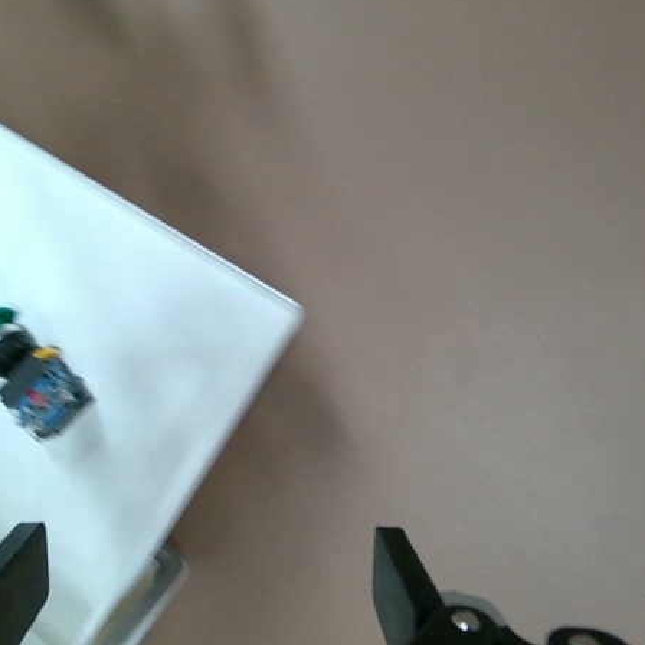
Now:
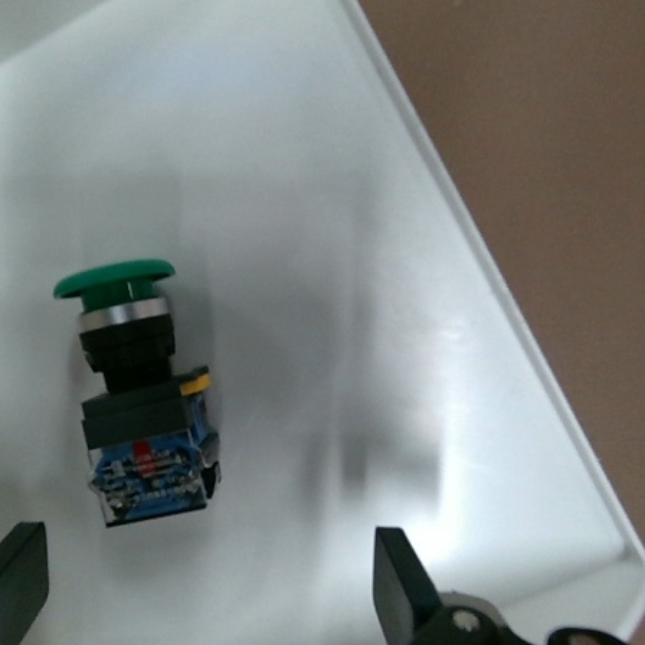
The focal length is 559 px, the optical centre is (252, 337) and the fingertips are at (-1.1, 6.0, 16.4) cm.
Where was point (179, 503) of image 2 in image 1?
[63, 411]
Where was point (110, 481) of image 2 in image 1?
[26, 418]
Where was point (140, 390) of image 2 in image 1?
[17, 367]
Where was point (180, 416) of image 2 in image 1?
[41, 368]
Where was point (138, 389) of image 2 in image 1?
[16, 367]
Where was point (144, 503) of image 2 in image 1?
[48, 420]
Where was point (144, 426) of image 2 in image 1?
[27, 383]
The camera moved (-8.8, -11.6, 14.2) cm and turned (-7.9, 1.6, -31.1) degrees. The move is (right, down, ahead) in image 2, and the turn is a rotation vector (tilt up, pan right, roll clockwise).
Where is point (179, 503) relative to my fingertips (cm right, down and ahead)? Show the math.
Same point in image 1: (63, 411)
Lens distortion: small
Corrected for the turn = (63, 411) rotated by (7.9, -1.6, 31.1) degrees = (55, 224)
Shift in y = 224 − 503 = -279 px
Pixels from centre = 224 − 337 = -113 px
Depth = (focal length × move down − pixels from centre × move ahead) ÷ shift = (559 × (-11.6) − (-113) × 14.2) ÷ (-279) = (-6484.4 − (-1604.6)) ÷ (-279) = -4879.8 ÷ (-279) = 17.5 cm
Right of the camera = (x − centre x) × depth ÷ focal length = (179 − 252) × 17.5 ÷ 559 = -2.3 cm
Down from the camera = (y − centre y) × depth ÷ focal length = (503 − 337) × 17.5 ÷ 559 = 5.2 cm
From the fingertips = (right, down, depth) − fingertips = (-2.3, 5.2, 17.5) − (-1.1, 6.0, 16.4) = (-1.2, -0.8, 1.1) cm
Would the fingertips close on that exact spot? maybe
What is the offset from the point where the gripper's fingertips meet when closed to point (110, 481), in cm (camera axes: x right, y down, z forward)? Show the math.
Same point in image 1: (26, 418)
Lens distortion: small
Corrected for the turn = (26, 418) rotated by (7.9, -1.6, 31.1) degrees = (18, 210)
Shift in y = 210 − 481 = -271 px
Pixels from centre = 210 − 337 = -127 px
Depth = (focal length × move down − pixels from centre × move ahead) ÷ shift = (559 × (-11.6) − (-127) × 14.2) ÷ (-271) = (-6484.4 − (-1803.4)) ÷ (-271) = -4681 ÷ (-271) = 17.3 cm
Right of the camera = (x − centre x) × depth ÷ focal length = (110 − 252) × 17.3 ÷ 559 = -4.4 cm
Down from the camera = (y − centre y) × depth ÷ focal length = (481 − 337) × 17.3 ÷ 559 = 4.5 cm
From the fingertips = (right, down, depth) − fingertips = (-4.4, 4.5, 17.3) − (-1.1, 6.0, 16.4) = (-3.3, -1.5, 0.9) cm
Would the fingertips close on that exact spot? maybe
